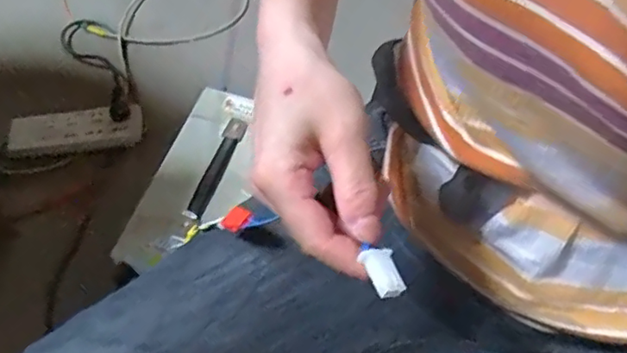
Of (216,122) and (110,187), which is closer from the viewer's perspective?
(216,122)

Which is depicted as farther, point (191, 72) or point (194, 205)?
point (191, 72)

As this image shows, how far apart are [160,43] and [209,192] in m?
0.505

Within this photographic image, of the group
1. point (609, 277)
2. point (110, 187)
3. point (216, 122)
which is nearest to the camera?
point (609, 277)

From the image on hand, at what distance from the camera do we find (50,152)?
88.0 centimetres

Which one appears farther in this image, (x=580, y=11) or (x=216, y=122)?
(x=216, y=122)

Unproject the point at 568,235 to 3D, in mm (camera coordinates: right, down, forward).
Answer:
(145, 33, 359)

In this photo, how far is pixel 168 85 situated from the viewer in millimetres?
1089

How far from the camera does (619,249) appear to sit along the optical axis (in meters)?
0.361

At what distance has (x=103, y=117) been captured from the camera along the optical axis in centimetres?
94.1

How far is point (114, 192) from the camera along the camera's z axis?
962 mm

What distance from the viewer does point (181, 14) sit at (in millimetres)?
1169

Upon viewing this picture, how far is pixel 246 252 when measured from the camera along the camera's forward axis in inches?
17.29

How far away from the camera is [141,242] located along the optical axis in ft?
2.264

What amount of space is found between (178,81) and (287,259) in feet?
2.466

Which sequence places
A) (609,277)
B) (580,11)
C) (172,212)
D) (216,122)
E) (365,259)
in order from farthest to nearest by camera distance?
(216,122), (172,212), (609,277), (580,11), (365,259)

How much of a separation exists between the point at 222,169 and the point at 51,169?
0.318m

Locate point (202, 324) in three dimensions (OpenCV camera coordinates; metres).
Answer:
(-0.082, 0.108, 0.413)

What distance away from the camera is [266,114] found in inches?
10.07

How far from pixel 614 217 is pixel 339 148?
0.178m

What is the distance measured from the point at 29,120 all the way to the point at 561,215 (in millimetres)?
859

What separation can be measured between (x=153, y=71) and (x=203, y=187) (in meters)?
0.445

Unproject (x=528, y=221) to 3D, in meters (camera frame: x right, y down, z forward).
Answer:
(0.125, 0.026, 0.365)
